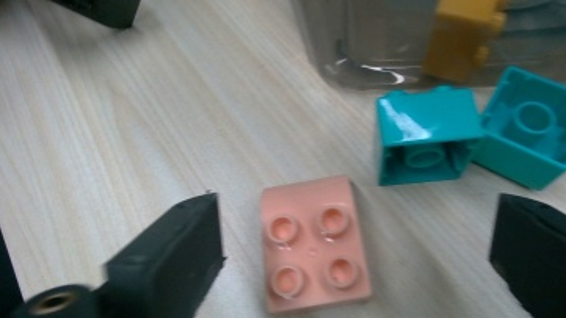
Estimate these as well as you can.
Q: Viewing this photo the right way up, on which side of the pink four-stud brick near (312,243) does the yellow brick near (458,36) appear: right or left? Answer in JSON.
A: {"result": "right"}
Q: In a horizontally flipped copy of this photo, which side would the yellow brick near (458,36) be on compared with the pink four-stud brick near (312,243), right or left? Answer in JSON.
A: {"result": "left"}
